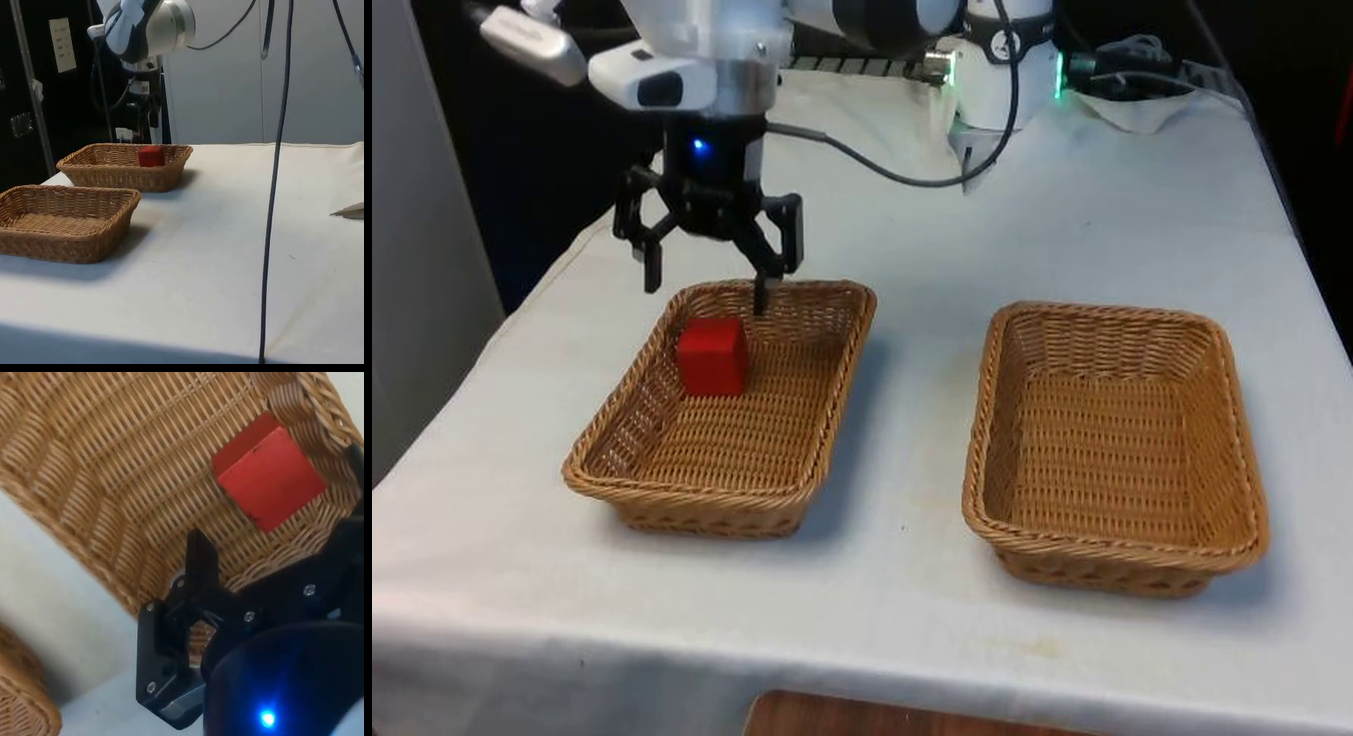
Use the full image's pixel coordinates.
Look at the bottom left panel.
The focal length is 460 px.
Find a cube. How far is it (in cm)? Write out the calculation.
Location: (267, 470)
Edges: (234, 500), (299, 447)
Apparent size = sqrt((299 - 234)**2 + (500 - 447)**2) = 84 px
Physical size ~ 4.9 cm
Depth = focal length * physical size / apparent size = 460 * 4.9 / 84 = 26.8 cm
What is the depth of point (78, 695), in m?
0.450
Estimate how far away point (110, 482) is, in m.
0.330
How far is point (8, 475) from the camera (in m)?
0.270
